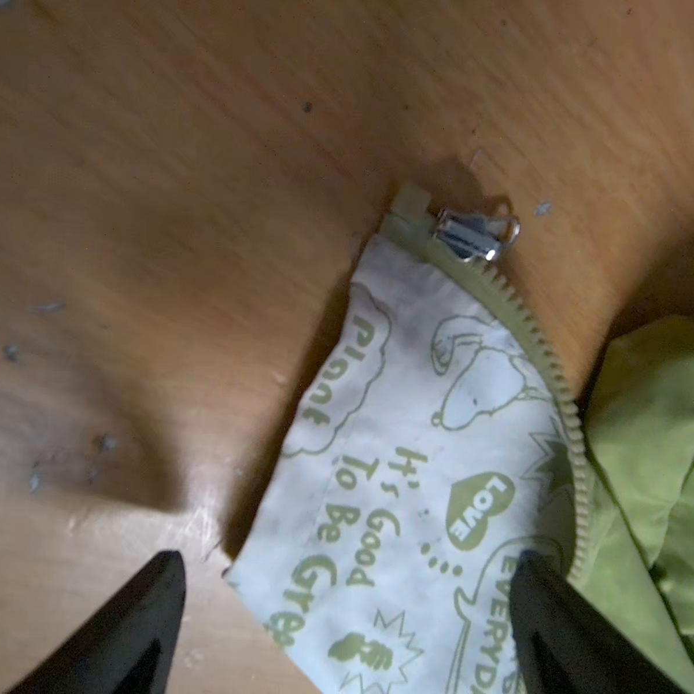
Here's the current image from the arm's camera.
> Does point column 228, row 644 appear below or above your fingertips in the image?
below
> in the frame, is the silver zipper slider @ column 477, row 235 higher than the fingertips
yes
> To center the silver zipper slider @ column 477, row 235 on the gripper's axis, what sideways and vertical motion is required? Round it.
right: 4cm, up: 7cm
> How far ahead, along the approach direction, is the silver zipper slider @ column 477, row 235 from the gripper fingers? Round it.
4cm
